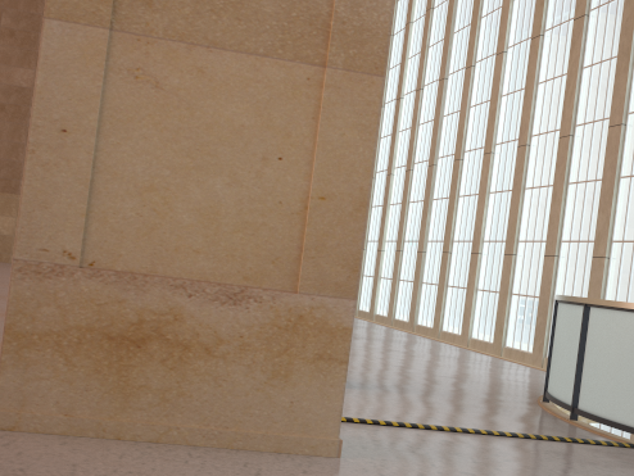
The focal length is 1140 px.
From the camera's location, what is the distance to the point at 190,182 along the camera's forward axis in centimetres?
1014

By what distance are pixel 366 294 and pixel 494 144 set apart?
16629 mm

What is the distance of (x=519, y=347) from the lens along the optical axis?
3441 centimetres

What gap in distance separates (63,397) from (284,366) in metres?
1.93

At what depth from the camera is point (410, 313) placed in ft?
150

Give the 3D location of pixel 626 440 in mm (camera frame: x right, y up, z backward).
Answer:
(3924, -2568, -14108)

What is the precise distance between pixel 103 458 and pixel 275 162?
9.95 ft

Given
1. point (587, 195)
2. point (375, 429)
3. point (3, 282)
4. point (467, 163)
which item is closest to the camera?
point (375, 429)

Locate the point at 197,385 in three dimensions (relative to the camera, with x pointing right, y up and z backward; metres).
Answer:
(-1.06, -1.31, -10.12)

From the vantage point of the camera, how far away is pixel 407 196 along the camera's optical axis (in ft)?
159

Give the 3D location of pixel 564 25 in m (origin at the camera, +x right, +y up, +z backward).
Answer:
(7.52, 6.48, -34.34)

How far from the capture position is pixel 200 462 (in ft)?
30.6

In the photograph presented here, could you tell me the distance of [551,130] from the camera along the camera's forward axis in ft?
112

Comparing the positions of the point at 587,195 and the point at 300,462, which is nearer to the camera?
the point at 300,462

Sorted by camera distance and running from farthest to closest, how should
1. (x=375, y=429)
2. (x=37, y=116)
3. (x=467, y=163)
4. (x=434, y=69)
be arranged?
(x=434, y=69)
(x=467, y=163)
(x=375, y=429)
(x=37, y=116)

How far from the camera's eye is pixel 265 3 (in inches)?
405

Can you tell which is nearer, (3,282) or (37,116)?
(37,116)

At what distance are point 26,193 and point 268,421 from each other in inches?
114

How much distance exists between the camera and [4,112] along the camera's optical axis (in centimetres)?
6203

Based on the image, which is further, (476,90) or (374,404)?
(476,90)

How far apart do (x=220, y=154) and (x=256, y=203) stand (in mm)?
536

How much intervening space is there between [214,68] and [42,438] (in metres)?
3.51

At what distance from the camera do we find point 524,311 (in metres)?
34.4
